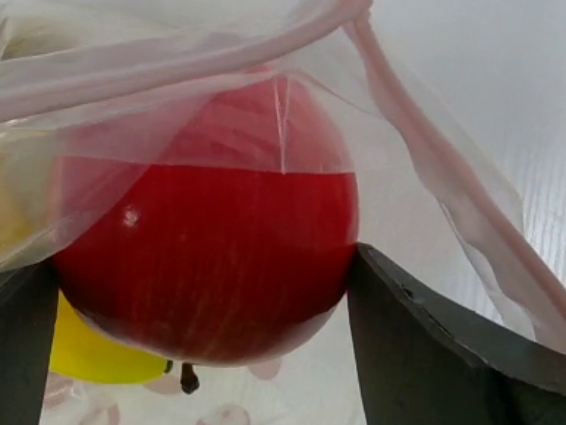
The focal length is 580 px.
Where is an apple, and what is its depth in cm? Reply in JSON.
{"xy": [214, 264], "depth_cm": 11.6}
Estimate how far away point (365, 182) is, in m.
0.261
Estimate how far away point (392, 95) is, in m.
0.255
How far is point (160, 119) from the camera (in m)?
0.124
